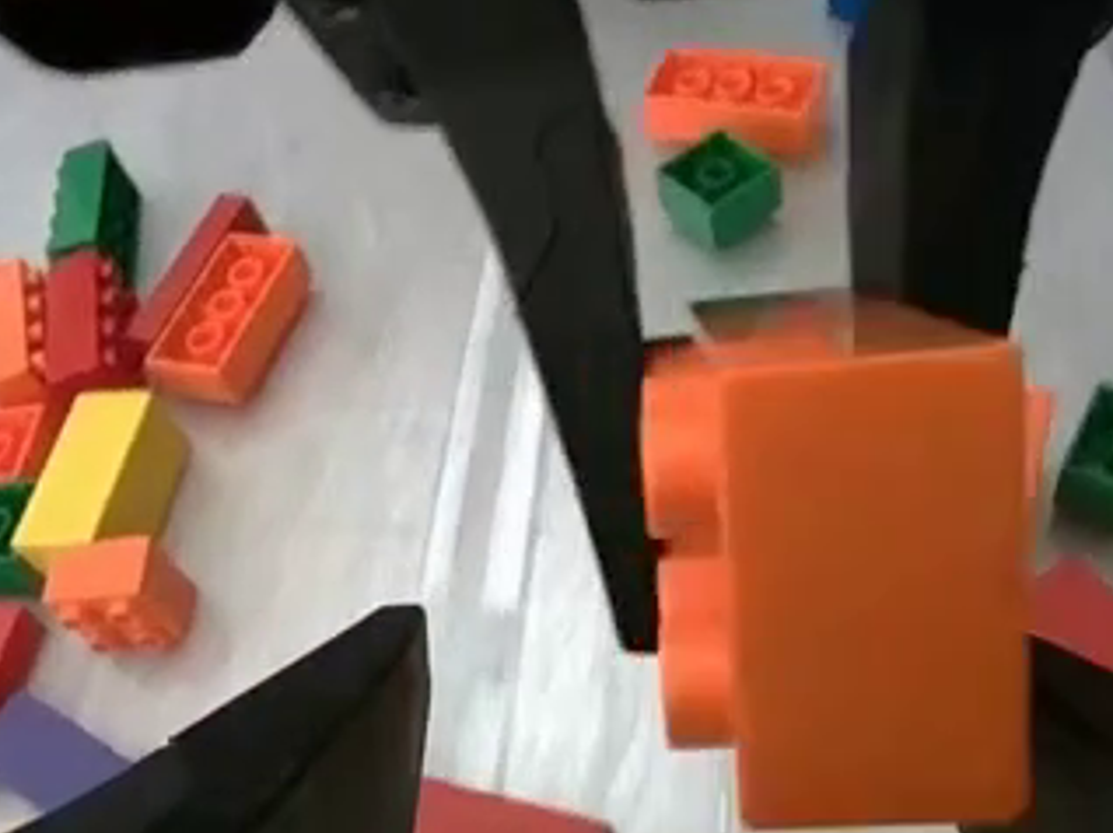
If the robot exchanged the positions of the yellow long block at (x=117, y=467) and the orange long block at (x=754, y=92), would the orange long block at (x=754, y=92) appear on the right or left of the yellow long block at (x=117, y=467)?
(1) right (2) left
(2)
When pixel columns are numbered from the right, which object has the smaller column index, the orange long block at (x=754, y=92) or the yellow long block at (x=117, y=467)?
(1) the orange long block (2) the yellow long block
(1)
